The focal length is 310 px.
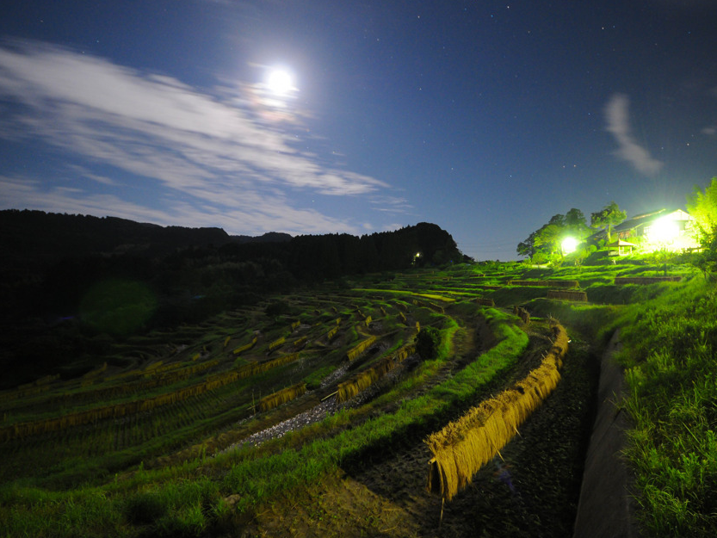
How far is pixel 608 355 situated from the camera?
17.7 meters

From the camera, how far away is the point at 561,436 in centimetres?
1150

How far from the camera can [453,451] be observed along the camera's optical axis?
28.1ft

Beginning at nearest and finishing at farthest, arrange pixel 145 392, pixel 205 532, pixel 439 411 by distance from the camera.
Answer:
pixel 205 532, pixel 439 411, pixel 145 392

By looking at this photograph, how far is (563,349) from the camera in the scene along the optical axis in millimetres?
20676

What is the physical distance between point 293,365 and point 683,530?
33.6m

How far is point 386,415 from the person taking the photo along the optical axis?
44.2 ft

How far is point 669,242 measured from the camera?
56.6m

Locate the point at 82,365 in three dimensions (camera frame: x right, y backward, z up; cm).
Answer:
(-4418, -5617, -1565)

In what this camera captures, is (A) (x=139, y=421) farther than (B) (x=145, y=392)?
No

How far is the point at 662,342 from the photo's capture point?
517 inches

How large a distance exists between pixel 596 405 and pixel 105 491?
1920 cm

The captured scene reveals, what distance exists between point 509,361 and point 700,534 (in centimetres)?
1612

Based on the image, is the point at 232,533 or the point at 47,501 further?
the point at 47,501

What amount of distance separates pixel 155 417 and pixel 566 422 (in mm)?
28669

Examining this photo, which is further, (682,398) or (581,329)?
(581,329)

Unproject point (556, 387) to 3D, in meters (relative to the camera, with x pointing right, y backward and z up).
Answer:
(10.48, -15.60, -6.26)

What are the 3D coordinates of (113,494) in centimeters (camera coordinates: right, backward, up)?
(-731, -1048, -684)

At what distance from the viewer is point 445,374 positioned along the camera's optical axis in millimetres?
20615

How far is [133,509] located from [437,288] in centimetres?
7143

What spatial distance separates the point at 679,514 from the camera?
4.44 m

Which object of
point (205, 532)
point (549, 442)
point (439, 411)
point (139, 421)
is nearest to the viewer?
point (205, 532)

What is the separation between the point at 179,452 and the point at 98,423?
13.1 meters
